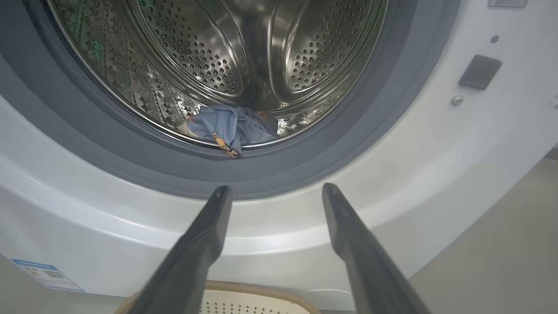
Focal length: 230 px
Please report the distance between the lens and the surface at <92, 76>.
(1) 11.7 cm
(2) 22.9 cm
(2) 22.9 cm
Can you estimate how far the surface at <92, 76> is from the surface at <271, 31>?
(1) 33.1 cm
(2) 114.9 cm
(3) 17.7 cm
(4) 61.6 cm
(1) 33.1 cm
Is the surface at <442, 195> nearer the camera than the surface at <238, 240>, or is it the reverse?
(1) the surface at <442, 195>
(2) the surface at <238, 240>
(1) the surface at <442, 195>
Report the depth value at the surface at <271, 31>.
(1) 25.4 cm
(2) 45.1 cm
(2) 45.1 cm
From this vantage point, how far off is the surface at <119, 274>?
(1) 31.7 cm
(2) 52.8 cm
(1) 31.7 cm
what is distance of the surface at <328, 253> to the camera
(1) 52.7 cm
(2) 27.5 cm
(2) 27.5 cm
